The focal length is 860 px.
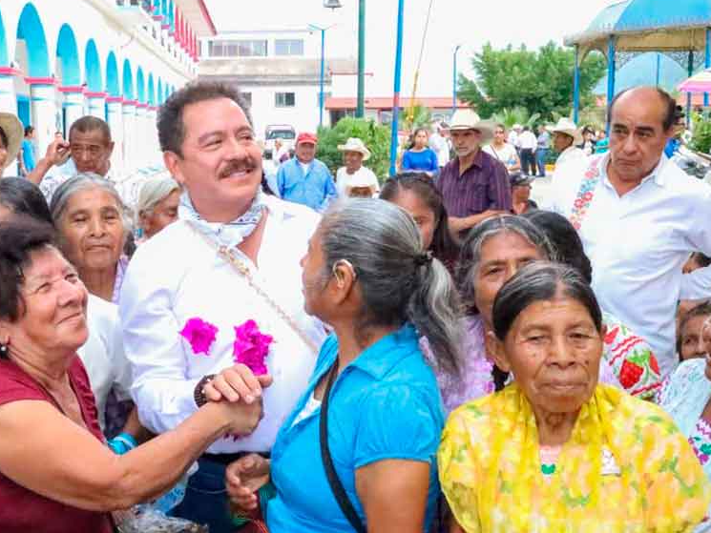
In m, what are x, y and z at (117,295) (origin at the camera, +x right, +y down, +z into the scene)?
(-0.93, 0.11, 3.33)

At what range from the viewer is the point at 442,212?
4.05m

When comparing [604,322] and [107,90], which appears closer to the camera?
[604,322]

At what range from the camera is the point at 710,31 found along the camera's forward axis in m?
18.0

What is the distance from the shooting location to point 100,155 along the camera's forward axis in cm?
544

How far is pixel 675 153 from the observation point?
12.4m

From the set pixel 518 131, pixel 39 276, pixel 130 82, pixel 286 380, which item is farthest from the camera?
pixel 518 131

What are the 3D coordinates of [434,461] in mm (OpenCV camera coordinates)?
(174, 434, 1938)

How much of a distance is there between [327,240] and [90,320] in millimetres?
1092

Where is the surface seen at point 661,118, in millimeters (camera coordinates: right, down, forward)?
(1293, -628, 3765)

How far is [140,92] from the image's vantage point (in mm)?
29295

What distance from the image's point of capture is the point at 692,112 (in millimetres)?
22184

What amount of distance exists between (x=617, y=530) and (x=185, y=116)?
5.02 ft

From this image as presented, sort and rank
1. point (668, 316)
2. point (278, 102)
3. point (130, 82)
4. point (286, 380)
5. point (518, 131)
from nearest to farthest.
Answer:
point (286, 380)
point (668, 316)
point (130, 82)
point (518, 131)
point (278, 102)

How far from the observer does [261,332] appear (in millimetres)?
2327

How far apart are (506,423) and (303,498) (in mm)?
492

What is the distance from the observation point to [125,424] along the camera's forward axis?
2.73 m

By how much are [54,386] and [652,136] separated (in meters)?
2.74

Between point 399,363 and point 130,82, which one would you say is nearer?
point 399,363

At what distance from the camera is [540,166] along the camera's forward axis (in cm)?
2832

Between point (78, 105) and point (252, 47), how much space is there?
36827mm

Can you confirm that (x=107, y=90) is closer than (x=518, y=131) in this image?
Yes

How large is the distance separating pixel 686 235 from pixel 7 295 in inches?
110
